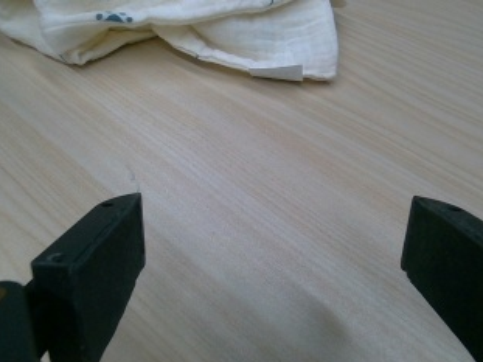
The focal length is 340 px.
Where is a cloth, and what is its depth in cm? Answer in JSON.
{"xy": [269, 38], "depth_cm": 19.4}
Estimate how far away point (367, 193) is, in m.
0.155
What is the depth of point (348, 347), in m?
0.118
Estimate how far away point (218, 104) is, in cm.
18.0
